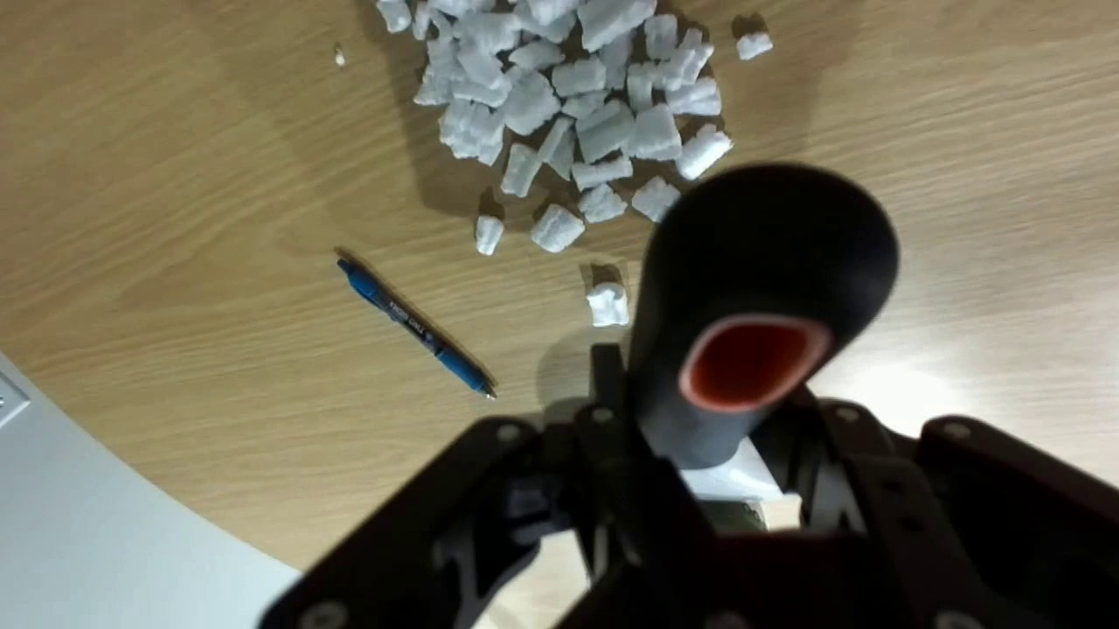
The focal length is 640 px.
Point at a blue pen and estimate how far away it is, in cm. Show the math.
Pixel: (416, 328)
Opposite edges: (338, 261), (495, 397)
Span in the image = √((495 − 338)² + (397 − 261)²) = 208 px
True span ≈ 14.3 cm
Distance = focal length × true span / span in the image = 640 × 14.3 / 208 = 44.0 cm
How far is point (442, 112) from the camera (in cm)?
34.6
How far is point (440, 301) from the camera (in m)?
0.427
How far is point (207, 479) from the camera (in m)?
0.609
